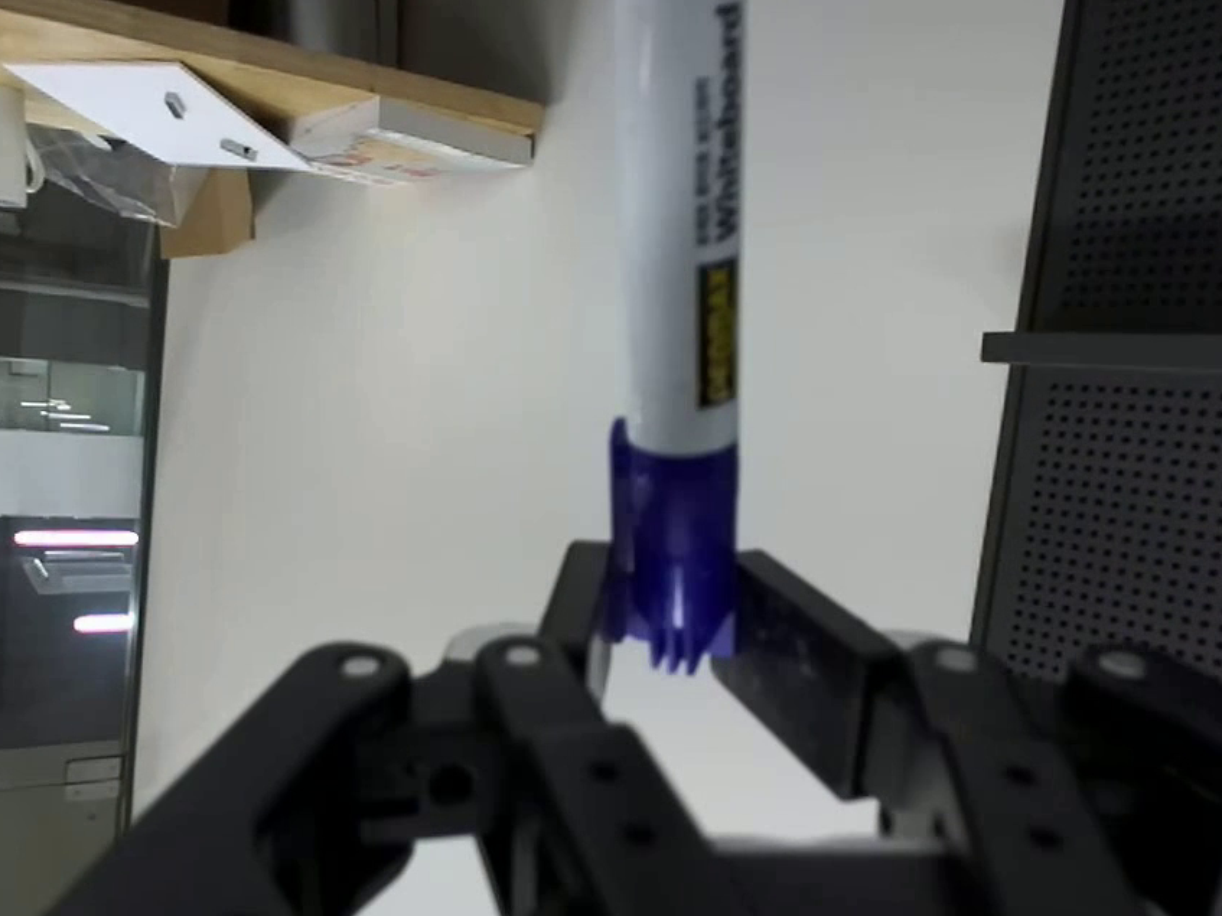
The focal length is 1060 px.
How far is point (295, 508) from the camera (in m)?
1.88
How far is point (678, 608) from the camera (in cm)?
15.4
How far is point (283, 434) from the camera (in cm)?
192.6
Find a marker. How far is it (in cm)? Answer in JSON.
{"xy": [683, 235], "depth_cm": 13.1}
